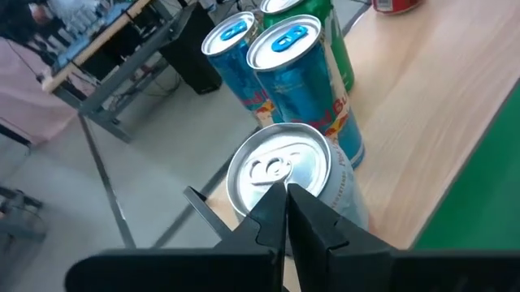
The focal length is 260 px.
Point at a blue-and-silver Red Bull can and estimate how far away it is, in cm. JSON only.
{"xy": [291, 60], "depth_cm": 15.0}
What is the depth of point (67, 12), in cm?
225.6
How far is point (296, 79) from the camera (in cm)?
15.9
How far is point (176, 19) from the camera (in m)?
2.24
